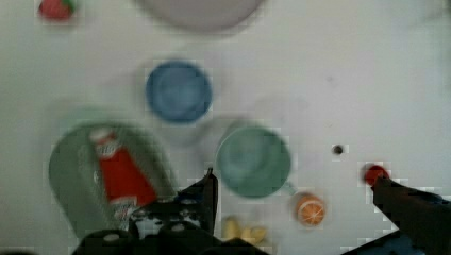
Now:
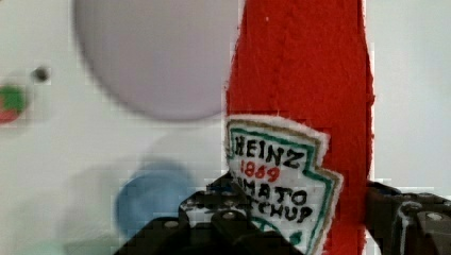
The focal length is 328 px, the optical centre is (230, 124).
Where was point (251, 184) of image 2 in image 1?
moved
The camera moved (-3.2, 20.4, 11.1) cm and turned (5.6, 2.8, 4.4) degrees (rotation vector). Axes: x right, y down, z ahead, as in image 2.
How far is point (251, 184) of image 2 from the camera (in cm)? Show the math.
In image 1: it moved, so can't triangulate
Depth by eye ≈ 13.6 cm
